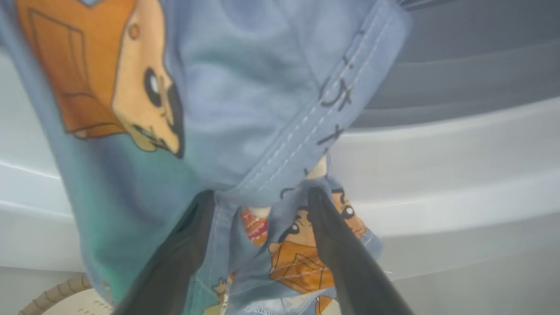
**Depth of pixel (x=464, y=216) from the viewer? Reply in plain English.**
Approximately 151 mm.

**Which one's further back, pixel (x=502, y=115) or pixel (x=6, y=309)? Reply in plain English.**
Pixel (x=6, y=309), by depth.

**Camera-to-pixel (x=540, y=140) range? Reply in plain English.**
Around 117 mm.

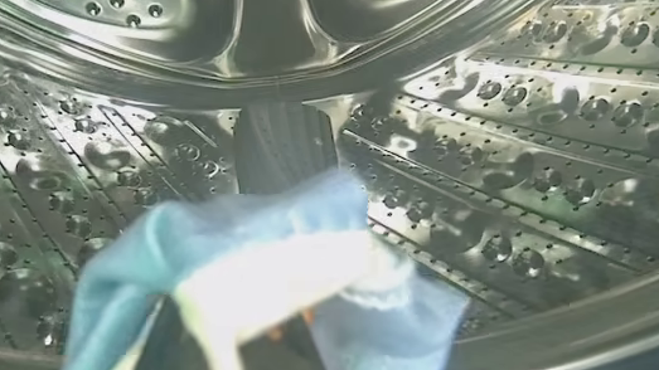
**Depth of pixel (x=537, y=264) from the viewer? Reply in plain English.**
Approximately 313 mm.

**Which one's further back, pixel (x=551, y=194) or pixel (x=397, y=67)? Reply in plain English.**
Pixel (x=397, y=67), by depth.

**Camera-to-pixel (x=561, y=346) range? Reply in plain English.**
Around 186 mm.

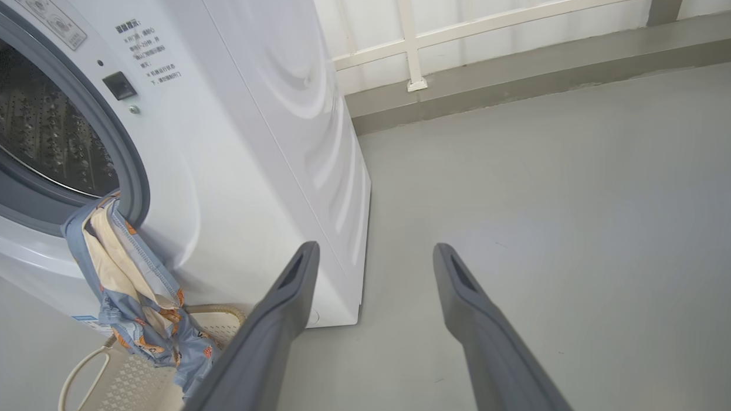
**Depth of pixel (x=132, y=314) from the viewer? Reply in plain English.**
Approximately 388 mm.

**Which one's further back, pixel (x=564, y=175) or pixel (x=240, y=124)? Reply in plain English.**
Pixel (x=564, y=175), by depth.

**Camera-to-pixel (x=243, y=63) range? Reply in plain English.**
Around 262 mm.

